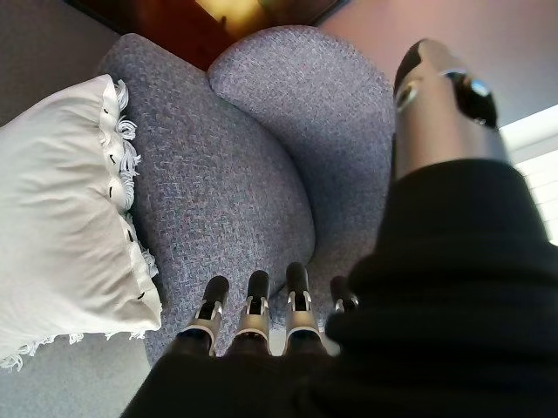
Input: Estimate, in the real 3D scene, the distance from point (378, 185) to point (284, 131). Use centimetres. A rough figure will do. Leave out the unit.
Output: 35
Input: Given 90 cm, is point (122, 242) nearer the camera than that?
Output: yes
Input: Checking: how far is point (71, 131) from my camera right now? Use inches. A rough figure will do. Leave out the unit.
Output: 15
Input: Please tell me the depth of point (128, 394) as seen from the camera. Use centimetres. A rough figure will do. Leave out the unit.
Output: 67
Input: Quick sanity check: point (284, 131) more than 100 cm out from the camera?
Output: no
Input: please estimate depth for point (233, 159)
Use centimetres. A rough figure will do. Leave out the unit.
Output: 61
